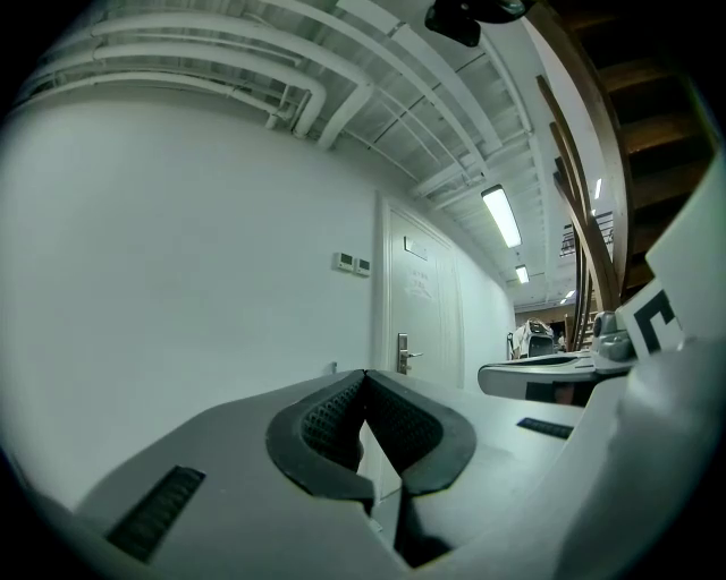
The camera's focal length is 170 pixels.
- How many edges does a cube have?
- A cube has twelve edges.
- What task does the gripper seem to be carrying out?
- No clear task; it's holding nothing visible.
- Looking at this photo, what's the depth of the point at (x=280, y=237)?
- The camera sees the point at (x=280, y=237) at a depth of 0.698 meters.
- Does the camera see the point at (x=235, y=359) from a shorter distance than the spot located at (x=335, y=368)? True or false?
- True
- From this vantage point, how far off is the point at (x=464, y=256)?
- By my estimate, the point at (x=464, y=256) is 2.122 meters from the camera.
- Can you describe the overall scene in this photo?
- A fisheye view looks past a gripper with dark, textured pads towards a plain pale wall and a closed door. White pipes and lit rectangular lamps run along the ceiling. Brown stairs rise on the right, with some equipment in the background below.
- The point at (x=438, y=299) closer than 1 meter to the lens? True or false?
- False
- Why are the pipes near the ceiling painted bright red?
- They aren't red; they're white.
